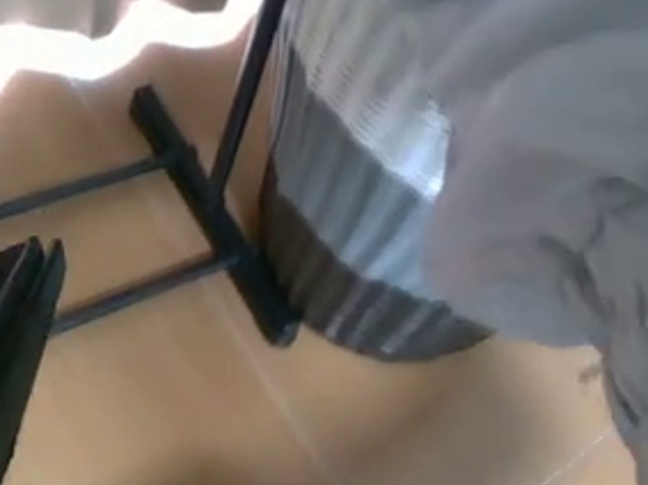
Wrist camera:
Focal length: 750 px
From the viewpoint of this photo, the surface at 415,463 is 86.0 cm away.
The surface at 99,12 has a depth from the camera of 96.6 cm.
The depth of the surface at 541,438 is 93.2 cm.
The camera's distance to the surface at 539,433 comes out to 93.5 cm.
Looking through the camera, the surface at 14,202 is about 85.6 cm away.
